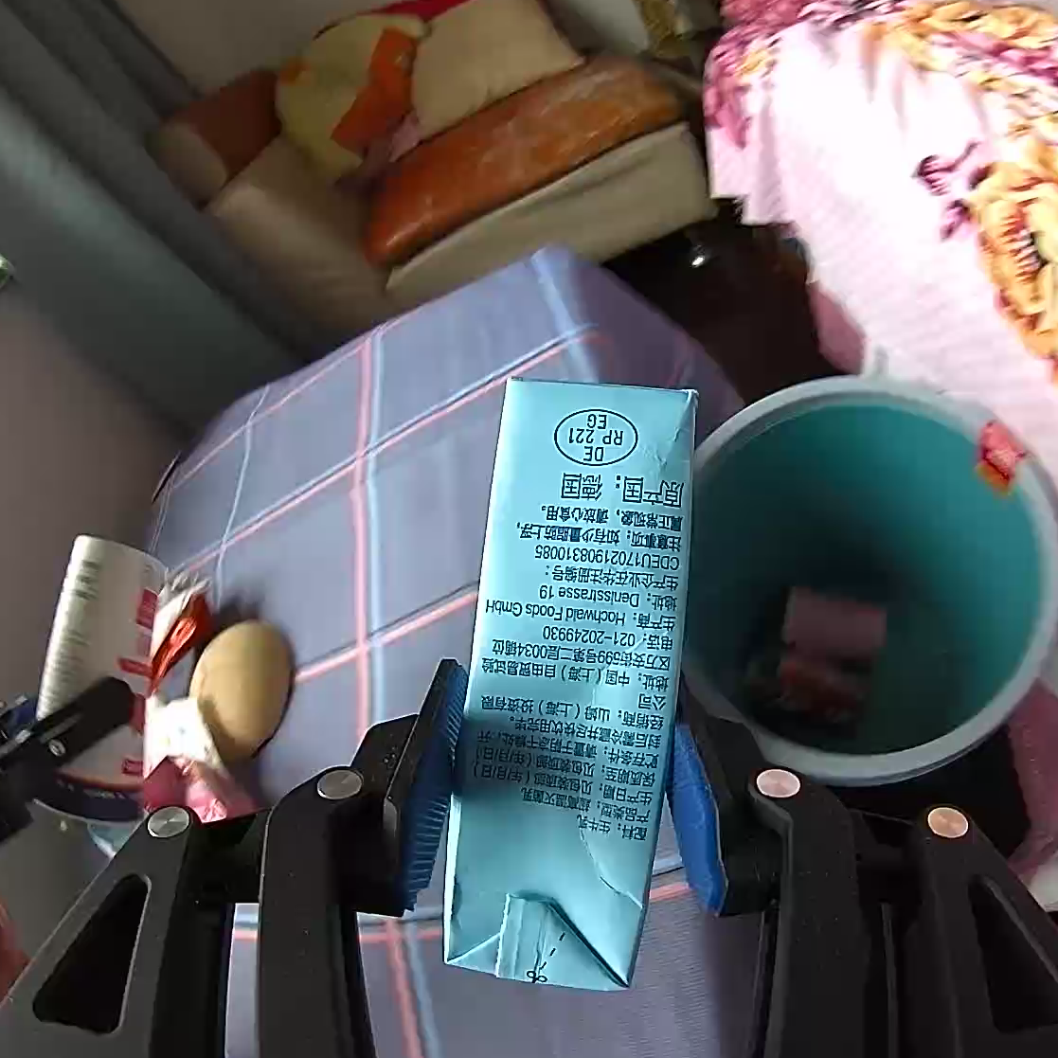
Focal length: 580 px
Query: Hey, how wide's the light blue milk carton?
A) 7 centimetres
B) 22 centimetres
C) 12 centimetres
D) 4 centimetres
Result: D
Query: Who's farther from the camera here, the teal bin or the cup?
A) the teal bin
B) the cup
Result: A
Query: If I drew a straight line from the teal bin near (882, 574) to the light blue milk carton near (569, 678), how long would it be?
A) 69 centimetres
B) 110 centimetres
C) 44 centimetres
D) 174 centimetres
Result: C
